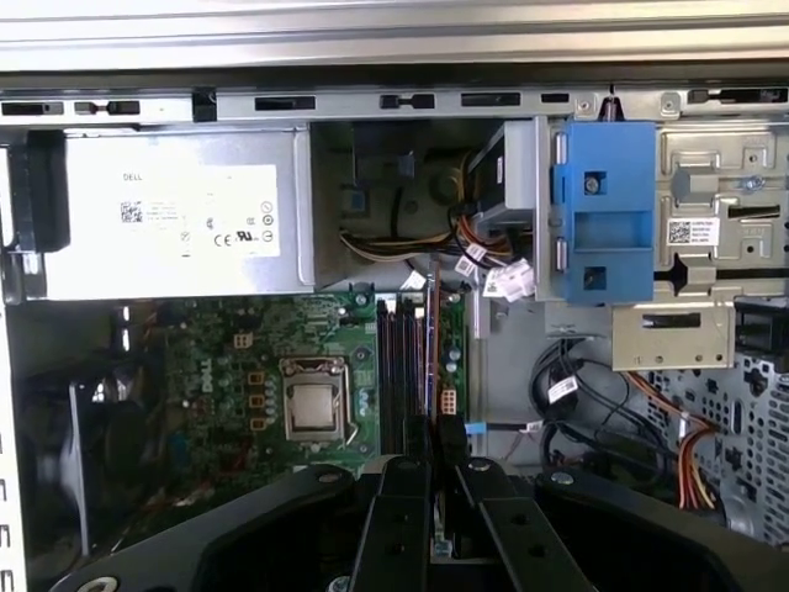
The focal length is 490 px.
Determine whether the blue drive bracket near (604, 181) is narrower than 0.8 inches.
no
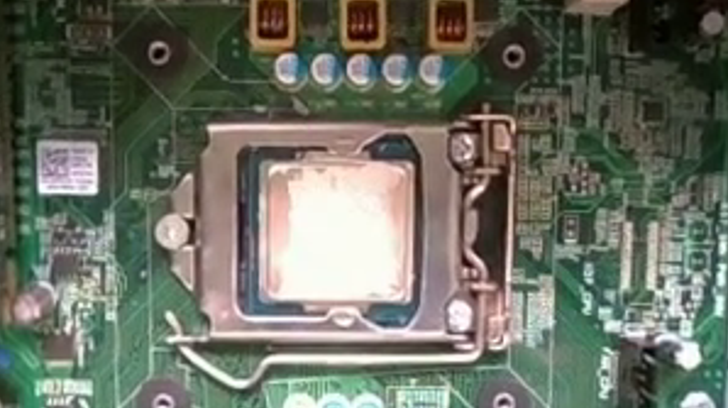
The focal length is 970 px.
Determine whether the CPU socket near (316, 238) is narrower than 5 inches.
yes
